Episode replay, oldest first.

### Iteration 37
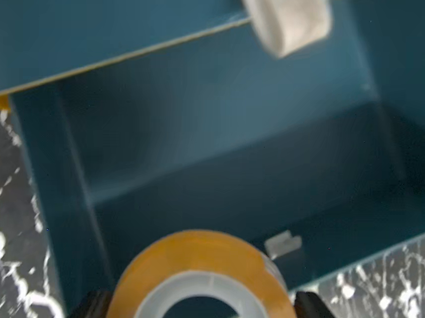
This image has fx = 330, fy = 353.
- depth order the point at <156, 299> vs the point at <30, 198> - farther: The point at <30, 198>
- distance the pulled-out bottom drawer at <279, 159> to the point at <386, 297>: 98 millimeters

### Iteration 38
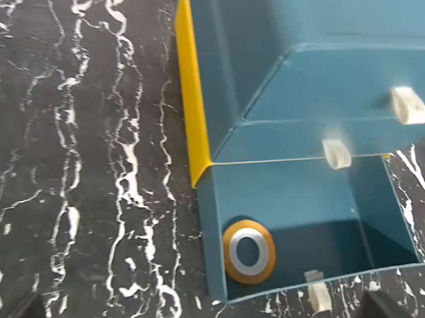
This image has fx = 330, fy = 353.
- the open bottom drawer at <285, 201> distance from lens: 364 millimeters
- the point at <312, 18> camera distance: 154 millimeters
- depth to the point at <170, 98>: 375 millimeters
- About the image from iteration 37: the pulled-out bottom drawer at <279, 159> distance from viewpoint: 195 millimeters
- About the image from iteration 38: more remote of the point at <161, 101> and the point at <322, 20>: The point at <161, 101>
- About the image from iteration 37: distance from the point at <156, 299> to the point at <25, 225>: 127 millimeters
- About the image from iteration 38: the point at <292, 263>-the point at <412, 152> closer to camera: The point at <292, 263>
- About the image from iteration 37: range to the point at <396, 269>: 207 millimeters
